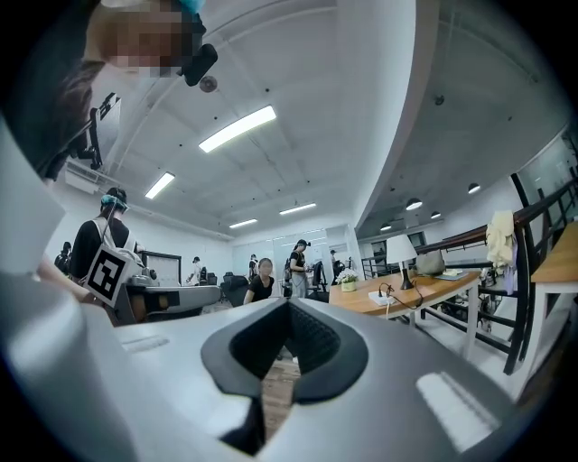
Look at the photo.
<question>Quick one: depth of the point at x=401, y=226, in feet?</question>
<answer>17.2</answer>
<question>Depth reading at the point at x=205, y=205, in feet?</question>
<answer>15.3</answer>
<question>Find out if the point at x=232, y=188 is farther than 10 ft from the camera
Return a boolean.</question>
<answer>true</answer>
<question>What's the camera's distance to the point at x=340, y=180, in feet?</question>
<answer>14.0</answer>
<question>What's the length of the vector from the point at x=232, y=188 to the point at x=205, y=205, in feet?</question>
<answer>5.1</answer>
